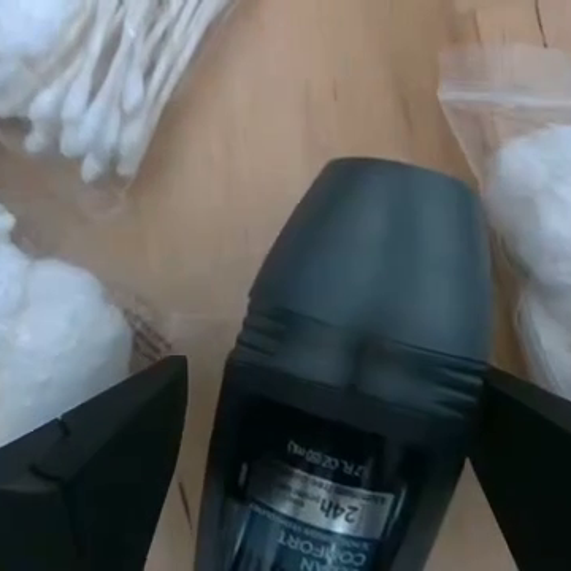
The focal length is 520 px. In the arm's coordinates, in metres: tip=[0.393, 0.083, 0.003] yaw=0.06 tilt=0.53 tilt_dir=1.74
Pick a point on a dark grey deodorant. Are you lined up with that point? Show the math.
Dark grey deodorant: at (354, 332)
Spot straight below the gripper: (332, 375)
Gap right in the picture ≈ 0.002 m
Gap up in the picture ≈ 0.007 m
Picture right, in the arm's axes = (cos(yaw), sin(yaw)) = (cos(0.06), sin(0.06)) = (0.998, 0.060)
Picture up, in the arm's axes = (-sin(yaw), cos(yaw)) = (-0.060, 0.998)
Move = gap right × picture right + gap up × picture up = 0.002 × (0.998, 0.060) + 0.007 × (-0.060, 0.998) = (0.002, 0.007) m
Goal = tip + move = (0.393, 0.083) + (0.002, 0.007) = (0.395, 0.090) m
Distance to move = √(0.002² + 0.007²) = 0.007 m
Lined up (within 0.02 m)? 0.007 < 0.02, so yes
